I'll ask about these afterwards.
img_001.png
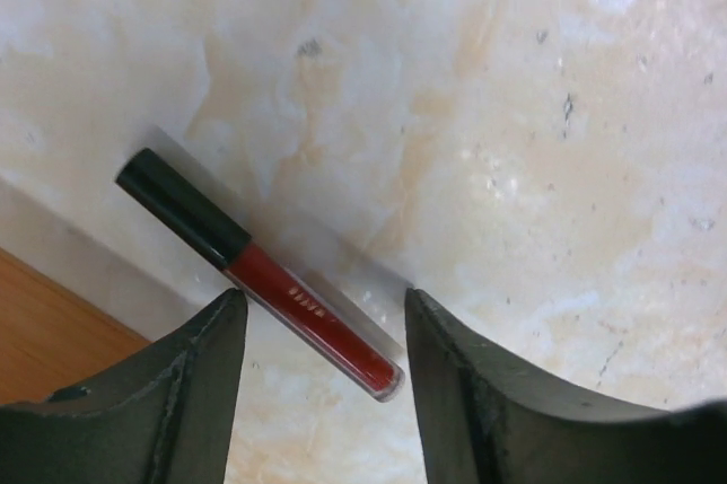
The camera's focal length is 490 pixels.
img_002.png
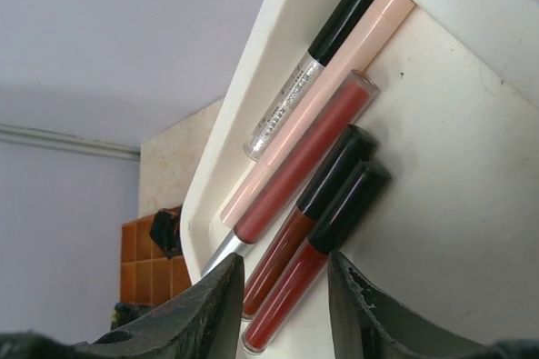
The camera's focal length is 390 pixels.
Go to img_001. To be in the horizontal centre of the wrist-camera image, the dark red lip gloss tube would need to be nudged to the right.
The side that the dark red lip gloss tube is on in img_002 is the right.
